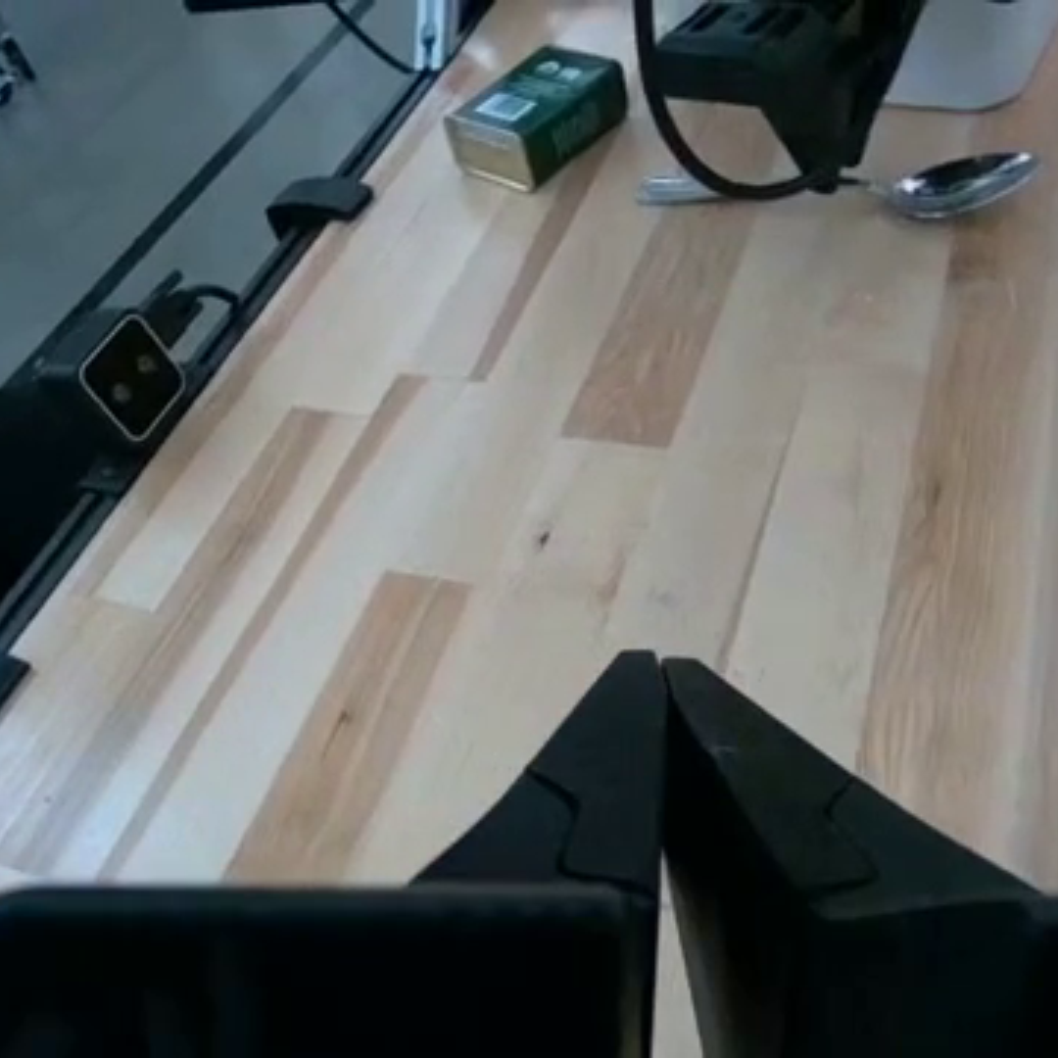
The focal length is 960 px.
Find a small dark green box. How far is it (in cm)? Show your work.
Pixel: (551, 107)
Opposite edges: (467, 169), (615, 62)
Size in the image = √((615 − 467)² + (169 − 62)²) = 183 px
Actual size ≈ 9.4 cm
Distance = focal length × actual size ÷ size in the image = 960 × 9.4 ÷ 183 = 49.3 cm
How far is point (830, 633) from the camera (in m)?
0.302
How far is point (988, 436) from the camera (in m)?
0.336
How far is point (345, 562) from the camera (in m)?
0.364
